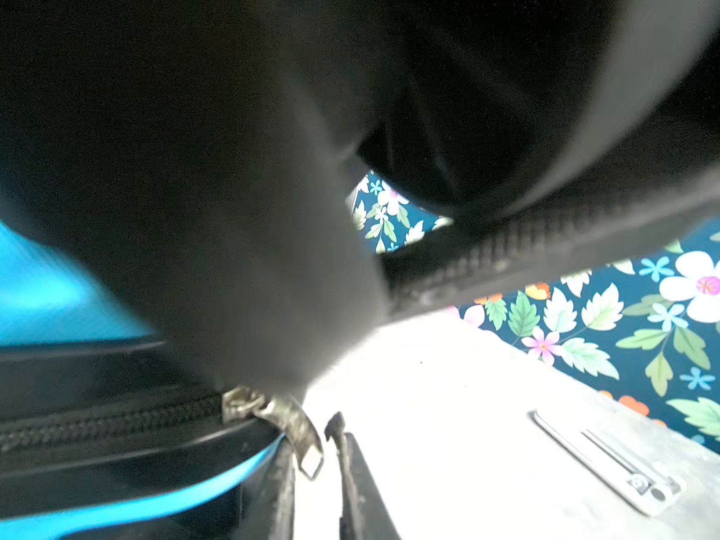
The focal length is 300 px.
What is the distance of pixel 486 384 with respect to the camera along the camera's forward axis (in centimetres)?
40.8

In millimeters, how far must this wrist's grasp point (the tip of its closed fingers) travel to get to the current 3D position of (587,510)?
311

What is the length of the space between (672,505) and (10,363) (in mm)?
483

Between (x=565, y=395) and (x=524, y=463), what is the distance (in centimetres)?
17.6

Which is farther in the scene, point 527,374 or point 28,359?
point 527,374

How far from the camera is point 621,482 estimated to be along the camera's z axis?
1.035ft

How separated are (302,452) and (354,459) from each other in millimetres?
16

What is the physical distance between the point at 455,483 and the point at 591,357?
0.363m

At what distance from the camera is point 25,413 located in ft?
0.216

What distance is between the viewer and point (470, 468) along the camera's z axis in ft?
0.922

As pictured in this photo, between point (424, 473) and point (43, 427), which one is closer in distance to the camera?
point (43, 427)

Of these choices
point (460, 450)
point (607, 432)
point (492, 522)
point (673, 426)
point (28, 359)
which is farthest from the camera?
point (673, 426)

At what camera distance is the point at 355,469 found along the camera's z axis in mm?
75

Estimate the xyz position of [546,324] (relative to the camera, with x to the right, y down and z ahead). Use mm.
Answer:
(301, 85, 538)

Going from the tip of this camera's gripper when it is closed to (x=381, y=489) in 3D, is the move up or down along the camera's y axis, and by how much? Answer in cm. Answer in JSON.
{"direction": "down", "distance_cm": 10.7}

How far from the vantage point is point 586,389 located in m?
0.469

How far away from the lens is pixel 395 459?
0.263m

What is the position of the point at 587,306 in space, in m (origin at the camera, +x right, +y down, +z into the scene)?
(0.342, 0.053, 0.507)

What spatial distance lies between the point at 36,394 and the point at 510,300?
60.8 centimetres

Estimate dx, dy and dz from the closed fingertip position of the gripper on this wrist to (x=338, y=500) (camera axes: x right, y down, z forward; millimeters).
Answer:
(-4, 104, 123)

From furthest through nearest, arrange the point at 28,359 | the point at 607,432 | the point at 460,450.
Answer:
the point at 607,432
the point at 460,450
the point at 28,359

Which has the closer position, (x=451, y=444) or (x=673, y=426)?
(x=451, y=444)

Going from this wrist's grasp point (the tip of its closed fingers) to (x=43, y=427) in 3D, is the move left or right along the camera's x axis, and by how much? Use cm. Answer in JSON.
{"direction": "left", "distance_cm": 6.9}

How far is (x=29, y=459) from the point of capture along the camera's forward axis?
0.214 ft

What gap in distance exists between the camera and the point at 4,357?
0.191 ft

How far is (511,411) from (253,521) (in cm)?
38.2

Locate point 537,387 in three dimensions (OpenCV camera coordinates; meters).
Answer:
(0.235, 0.148, 0.438)
